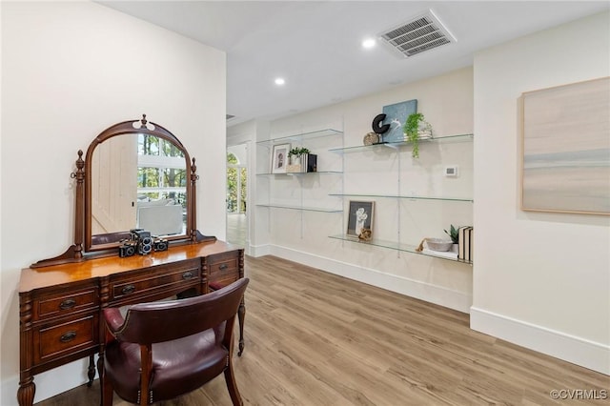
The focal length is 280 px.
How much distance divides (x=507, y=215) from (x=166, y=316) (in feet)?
8.88

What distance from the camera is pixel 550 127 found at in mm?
2184

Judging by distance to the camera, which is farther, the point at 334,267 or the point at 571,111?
the point at 334,267

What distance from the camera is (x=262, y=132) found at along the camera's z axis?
5176 mm

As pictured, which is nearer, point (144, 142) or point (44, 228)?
point (44, 228)

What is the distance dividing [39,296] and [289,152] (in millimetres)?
3735

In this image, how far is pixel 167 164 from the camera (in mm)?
2293

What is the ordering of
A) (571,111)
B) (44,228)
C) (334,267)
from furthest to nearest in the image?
(334,267) > (571,111) > (44,228)

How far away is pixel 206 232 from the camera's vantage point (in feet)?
8.38

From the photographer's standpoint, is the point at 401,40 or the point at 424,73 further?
the point at 424,73

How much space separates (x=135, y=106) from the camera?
213 centimetres

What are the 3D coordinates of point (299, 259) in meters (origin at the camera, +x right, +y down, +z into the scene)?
(-0.09, 0.98, 4.82)

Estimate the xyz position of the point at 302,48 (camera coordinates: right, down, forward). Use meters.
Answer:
(-0.02, -1.42, 2.54)

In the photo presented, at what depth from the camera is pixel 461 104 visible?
2986 millimetres

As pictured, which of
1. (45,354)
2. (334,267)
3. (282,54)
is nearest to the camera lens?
(45,354)

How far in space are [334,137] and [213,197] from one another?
2327 millimetres

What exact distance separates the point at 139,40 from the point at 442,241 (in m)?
3.34

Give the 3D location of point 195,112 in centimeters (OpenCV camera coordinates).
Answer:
(-96, -79, 245)

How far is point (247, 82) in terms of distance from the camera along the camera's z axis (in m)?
3.39

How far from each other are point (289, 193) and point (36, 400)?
383 cm

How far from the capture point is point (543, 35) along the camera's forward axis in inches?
87.9

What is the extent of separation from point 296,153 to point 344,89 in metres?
1.37

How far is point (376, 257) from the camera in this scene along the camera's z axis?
3.77m
